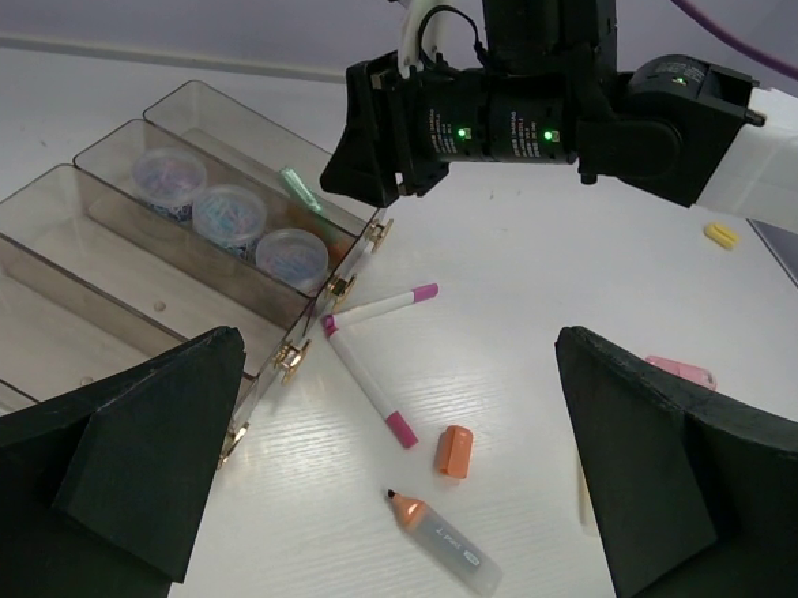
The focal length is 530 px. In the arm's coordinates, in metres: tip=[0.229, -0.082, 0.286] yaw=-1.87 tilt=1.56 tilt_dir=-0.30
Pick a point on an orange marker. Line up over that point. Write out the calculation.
Orange marker: pixel (422, 523)
Going straight down, the gripper lands at: (280, 547)
Gap right in the image: about 0.099 m
Gap up in the image: about 0.021 m
Image right, in the arm's axes = (cos(yaw), sin(yaw)) = (cos(-1.87), sin(-1.87)) = (-0.295, -0.956)
Image up, in the arm's axes = (-sin(yaw), cos(yaw)) = (0.956, -0.295)
Move = gap right * image right + gap up * image up = 0.099 * (-0.295, -0.956) + 0.021 * (0.956, -0.295) = (-0.009, -0.101) m
Goal = tip + move = (0.229, -0.082) + (-0.009, -0.101) = (0.220, -0.183) m
Length of the move = sqrt((-0.009)^2 + (-0.101)^2) = 0.101 m
Lined up before moving (within 0.02 m)? 0.101 >= 0.02, so no
